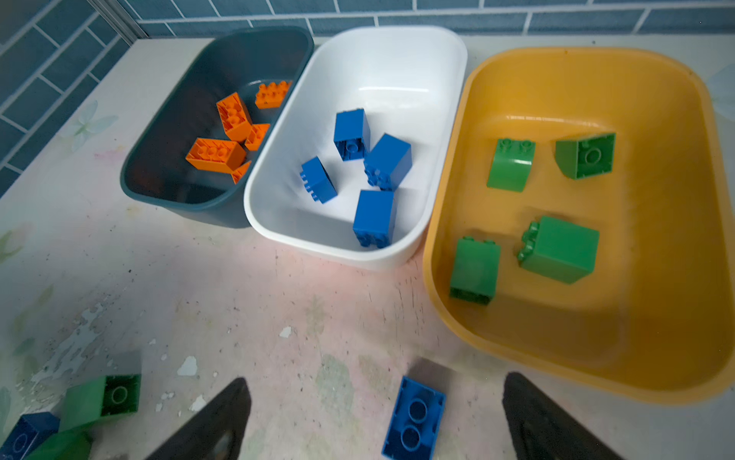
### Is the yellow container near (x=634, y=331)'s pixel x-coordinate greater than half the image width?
yes

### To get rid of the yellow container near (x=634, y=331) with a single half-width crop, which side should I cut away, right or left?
right

